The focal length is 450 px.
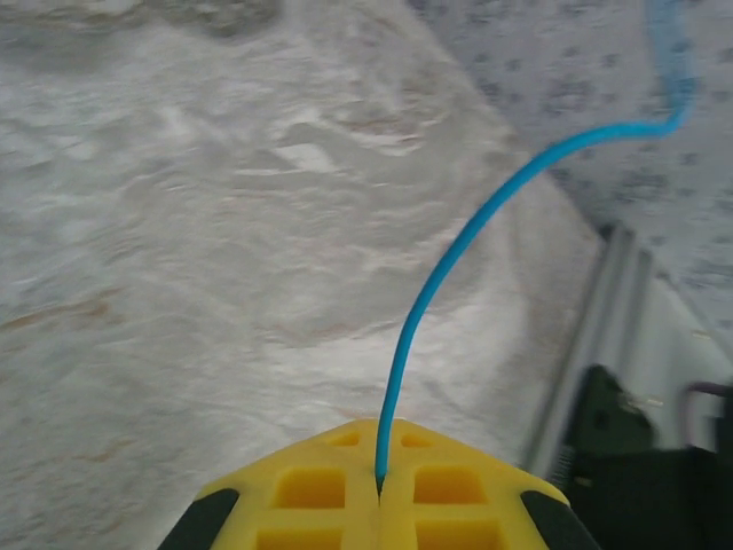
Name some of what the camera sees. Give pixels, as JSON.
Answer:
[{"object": "blue cable", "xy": [458, 246]}]

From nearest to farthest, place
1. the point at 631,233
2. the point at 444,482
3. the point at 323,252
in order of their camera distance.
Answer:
the point at 444,482 → the point at 323,252 → the point at 631,233

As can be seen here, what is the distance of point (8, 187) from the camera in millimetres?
160

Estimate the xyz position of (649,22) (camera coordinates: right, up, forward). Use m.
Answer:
(0.234, 0.213, 0.374)

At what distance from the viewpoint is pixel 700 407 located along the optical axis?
0.40 meters

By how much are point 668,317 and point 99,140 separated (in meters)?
0.47

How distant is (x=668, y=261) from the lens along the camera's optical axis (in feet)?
1.52

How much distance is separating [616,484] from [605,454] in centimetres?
5.1

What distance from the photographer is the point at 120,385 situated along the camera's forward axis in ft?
0.51

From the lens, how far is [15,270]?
0.15 metres

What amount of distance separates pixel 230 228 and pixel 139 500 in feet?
0.37

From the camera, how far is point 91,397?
148 millimetres

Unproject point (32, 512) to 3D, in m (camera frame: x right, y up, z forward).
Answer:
(-0.098, -0.068, 0.128)

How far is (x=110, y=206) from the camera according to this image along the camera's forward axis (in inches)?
6.99

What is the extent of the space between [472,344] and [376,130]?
151mm

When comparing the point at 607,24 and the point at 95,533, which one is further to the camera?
the point at 607,24

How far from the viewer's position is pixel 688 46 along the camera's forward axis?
369 millimetres

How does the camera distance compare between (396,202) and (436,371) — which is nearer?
(436,371)
